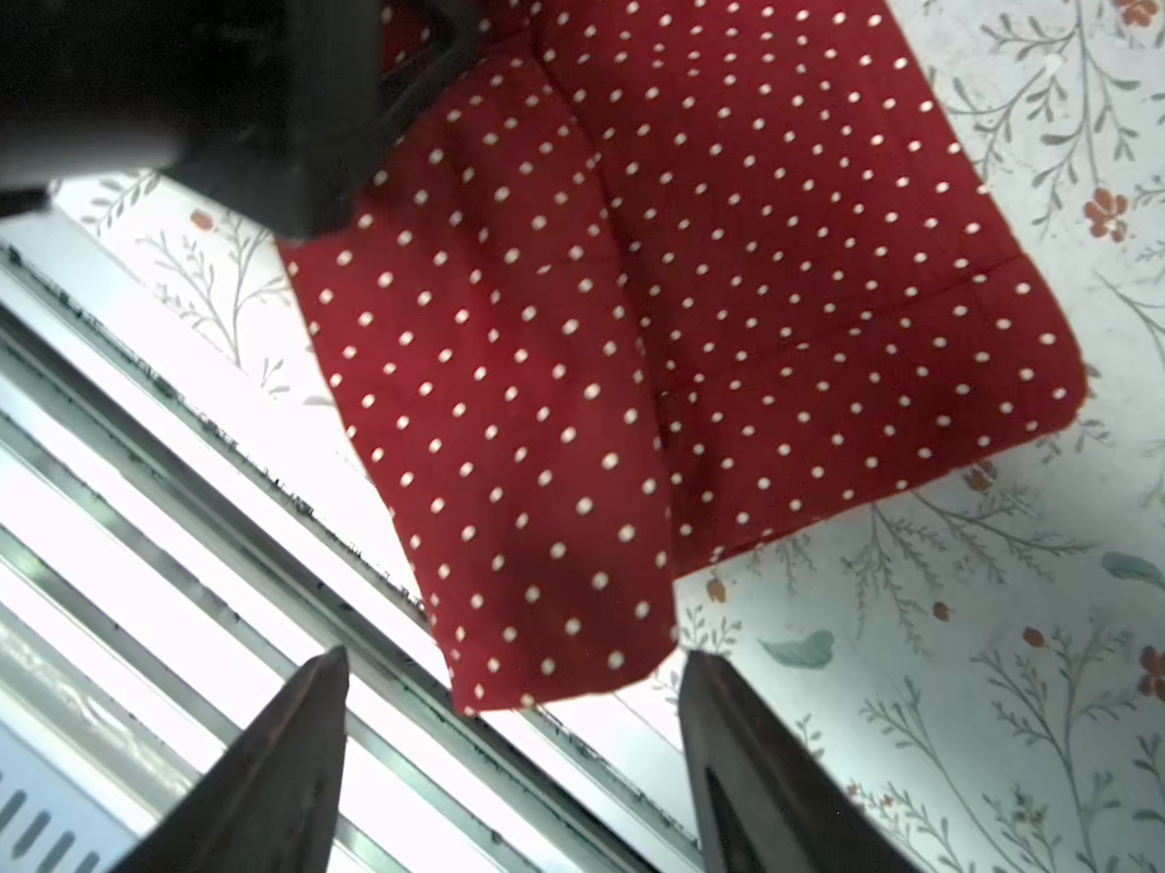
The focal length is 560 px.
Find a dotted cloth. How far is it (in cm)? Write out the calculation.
Location: (682, 307)
Edges: (337, 398), (922, 74)
Size in pixels = sqrt((922 - 337)^2 + (398 - 74)^2) = 669 px
True size: about 24.2 cm
Distance from the camera = focal length * true size / size in pixels = 560 * 24.2 / 669 = 20.3 cm
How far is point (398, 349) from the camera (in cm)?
18.1
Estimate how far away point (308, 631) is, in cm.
20.3
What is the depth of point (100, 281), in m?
0.21
